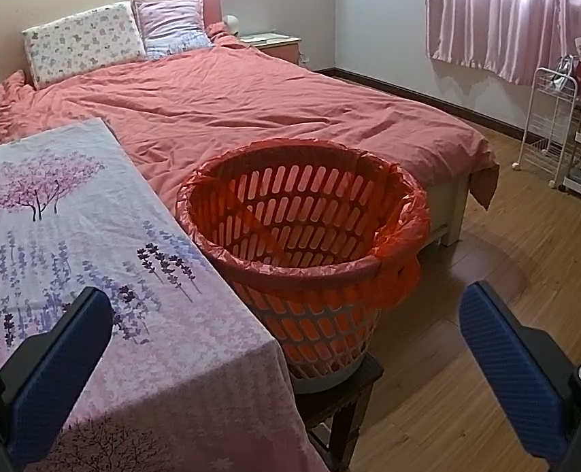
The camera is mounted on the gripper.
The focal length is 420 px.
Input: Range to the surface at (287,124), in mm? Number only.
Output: 1298
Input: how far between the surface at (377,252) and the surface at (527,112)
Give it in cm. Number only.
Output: 239.3
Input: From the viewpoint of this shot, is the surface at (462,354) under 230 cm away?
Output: yes
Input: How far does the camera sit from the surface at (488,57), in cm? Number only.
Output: 219.9
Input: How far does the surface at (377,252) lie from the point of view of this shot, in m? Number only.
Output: 0.376
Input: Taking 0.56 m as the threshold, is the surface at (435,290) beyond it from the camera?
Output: yes
